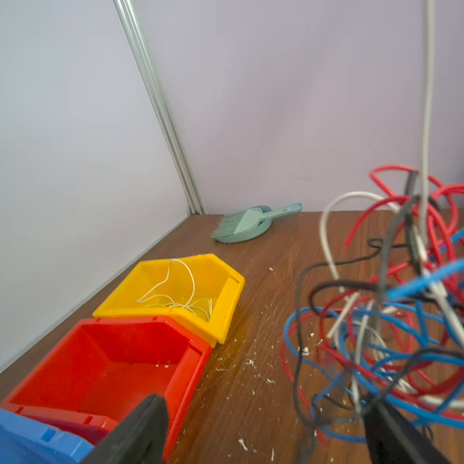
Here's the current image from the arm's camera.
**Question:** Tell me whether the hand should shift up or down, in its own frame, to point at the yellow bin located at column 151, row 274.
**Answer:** Move the gripper down.

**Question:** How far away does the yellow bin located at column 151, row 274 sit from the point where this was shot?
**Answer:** The yellow bin sits about 45.4cm away.

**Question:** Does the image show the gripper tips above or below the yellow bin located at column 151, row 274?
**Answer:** In the image, the gripper tips are below the yellow bin located at column 151, row 274.

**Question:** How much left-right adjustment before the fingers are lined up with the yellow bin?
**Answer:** I'd say 19.2cm left.

